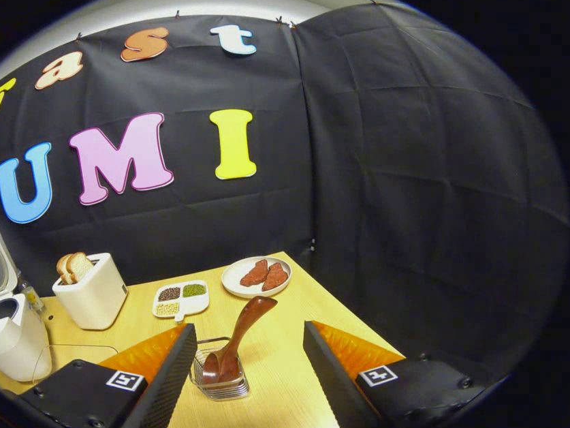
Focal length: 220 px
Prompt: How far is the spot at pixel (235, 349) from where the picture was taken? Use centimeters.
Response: The depth is 23.3 cm.

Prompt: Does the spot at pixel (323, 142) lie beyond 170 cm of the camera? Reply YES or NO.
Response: NO.

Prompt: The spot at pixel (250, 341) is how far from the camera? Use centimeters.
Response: Depth: 36.6 cm.

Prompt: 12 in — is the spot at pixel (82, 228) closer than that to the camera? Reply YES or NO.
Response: NO.

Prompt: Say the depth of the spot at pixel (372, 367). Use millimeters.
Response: Around 71 mm.

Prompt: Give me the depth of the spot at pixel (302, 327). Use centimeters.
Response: Roughly 40.4 cm.

